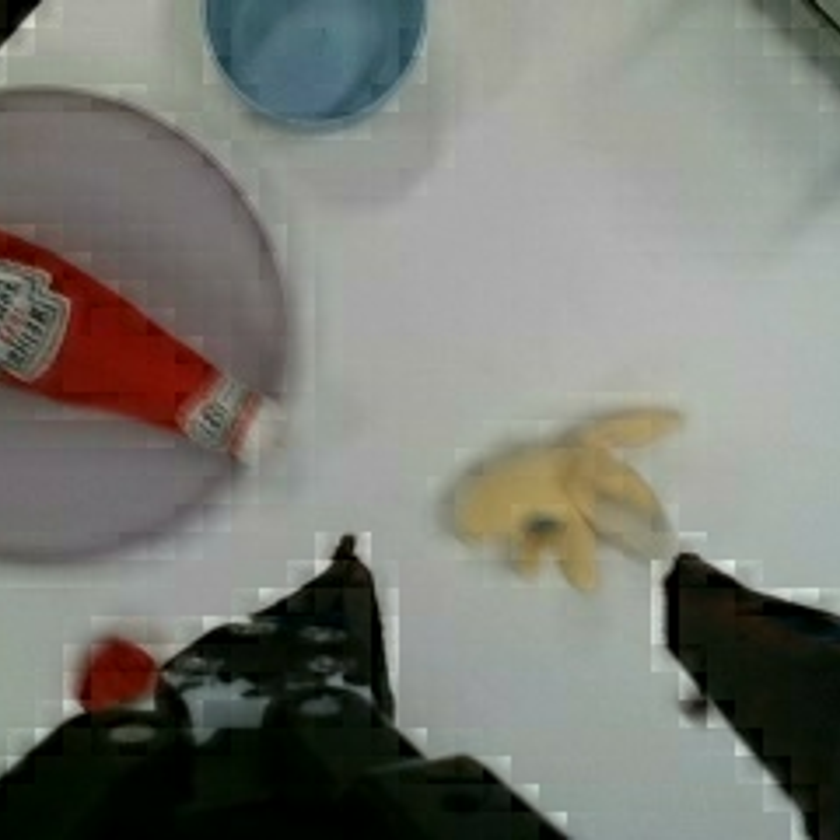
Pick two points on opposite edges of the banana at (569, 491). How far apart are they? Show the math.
Actual size ≈ 7.7 cm
Opposite edges: (550, 436), (597, 567)
Apparent size = √((597 − 550)² + (567 − 436)²) = 139 px
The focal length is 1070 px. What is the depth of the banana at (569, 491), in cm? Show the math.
Depth = focal length × actual size / apparent size = 1070 × 7.7 / 139 = 59.3 cm
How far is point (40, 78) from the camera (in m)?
0.59
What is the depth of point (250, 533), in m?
0.59
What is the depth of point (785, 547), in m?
0.60
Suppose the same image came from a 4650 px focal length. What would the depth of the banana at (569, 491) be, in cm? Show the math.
Depth = focal length × actual size / apparent size = 4650 × 7.7 / 139 = 257.6 cm
